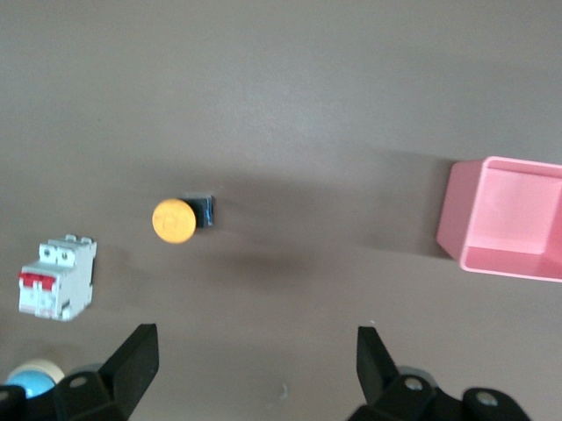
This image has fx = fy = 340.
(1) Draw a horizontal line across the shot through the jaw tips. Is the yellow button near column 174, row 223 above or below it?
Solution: above
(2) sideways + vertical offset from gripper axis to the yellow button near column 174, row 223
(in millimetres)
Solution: left: 83 mm, up: 34 mm
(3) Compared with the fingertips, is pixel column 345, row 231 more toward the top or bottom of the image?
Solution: top
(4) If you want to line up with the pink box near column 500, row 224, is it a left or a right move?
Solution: right
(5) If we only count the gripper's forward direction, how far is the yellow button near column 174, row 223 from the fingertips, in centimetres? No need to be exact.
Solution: about 14 cm
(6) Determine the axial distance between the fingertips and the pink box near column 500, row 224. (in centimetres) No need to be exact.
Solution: about 22 cm
